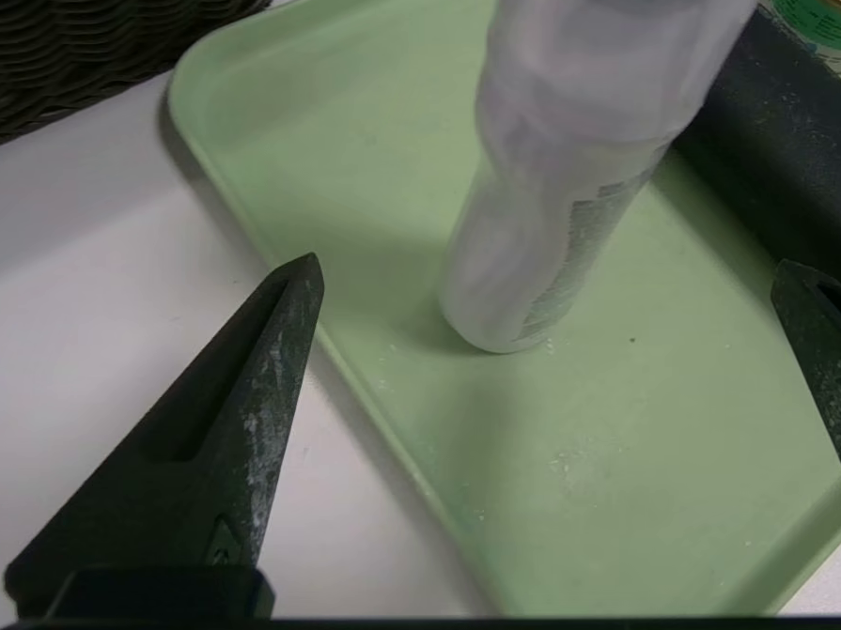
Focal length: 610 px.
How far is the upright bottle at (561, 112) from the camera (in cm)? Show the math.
Actual size ≈ 3.6 cm
Edges: (482, 69), (657, 165)
Size in pixels = sqrt((657 - 482)^2 + (165 - 69)^2) = 200 px
Depth = focal length * actual size / size in pixels = 610 * 3.6 / 200 = 11.0 cm
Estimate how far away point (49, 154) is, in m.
0.210
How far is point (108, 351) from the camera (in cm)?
18.6
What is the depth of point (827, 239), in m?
0.203
